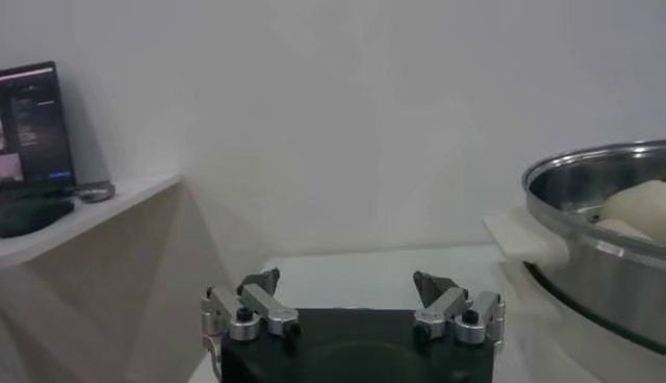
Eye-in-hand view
Does the surface at x=129, y=71 lie farther from the camera than the surface at x=156, y=348?
no

How far does the camera sit from the dark screen seen at x=36, y=125, in cm? Number only.
72

Is the distance from the camera to the surface at x=107, y=223 greater than the distance to the surface at x=211, y=39?
yes

Quick one: depth of the surface at x=582, y=129, in cm? Number only.
57

